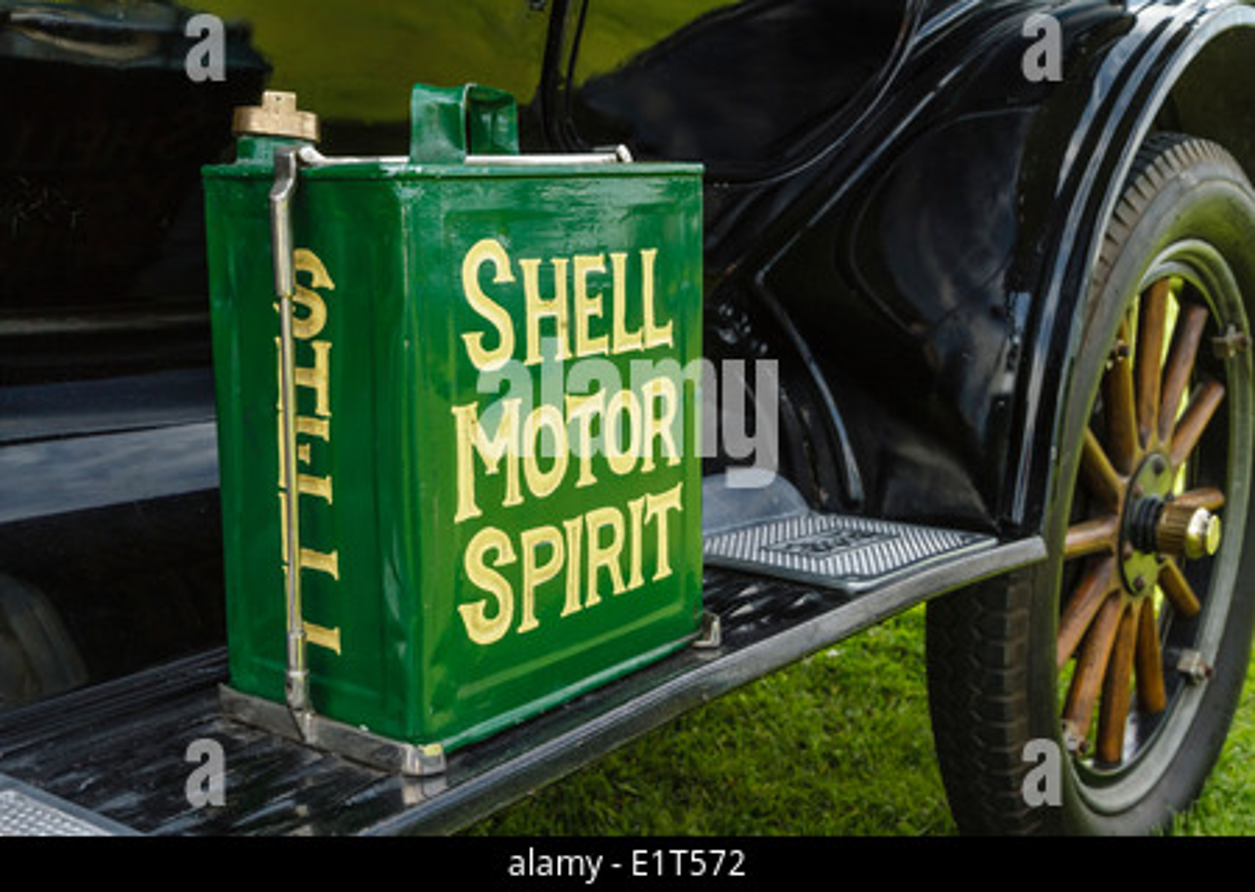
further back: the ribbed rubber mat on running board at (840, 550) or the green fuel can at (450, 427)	The ribbed rubber mat on running board.
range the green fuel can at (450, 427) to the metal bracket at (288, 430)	0.08 m.
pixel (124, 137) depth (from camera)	1.24 m.
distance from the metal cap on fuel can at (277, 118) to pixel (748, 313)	0.58 m.
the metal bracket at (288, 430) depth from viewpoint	1.07 m.
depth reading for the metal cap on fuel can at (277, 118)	1.09 m.
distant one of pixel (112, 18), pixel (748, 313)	Pixel (748, 313).
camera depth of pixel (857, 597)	1.31 m.
